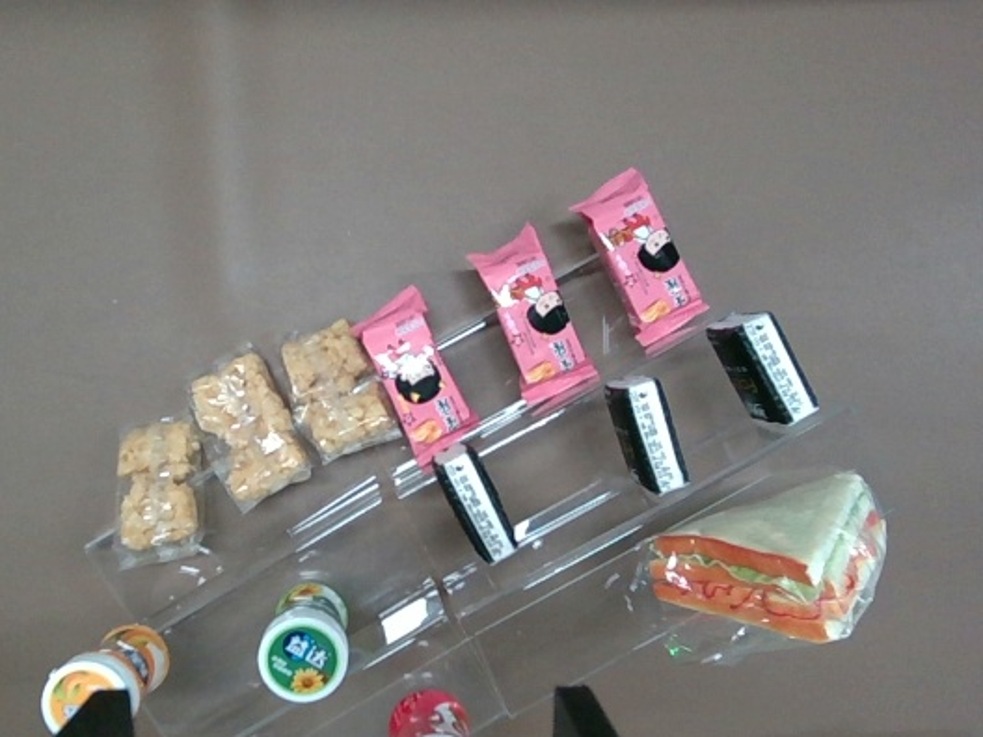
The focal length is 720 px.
1. Give me the depth of the sandwich.
Roughly 36.3 centimetres.
2. I'd like to know the width of the sandwich.
Roughly 12.5 centimetres.
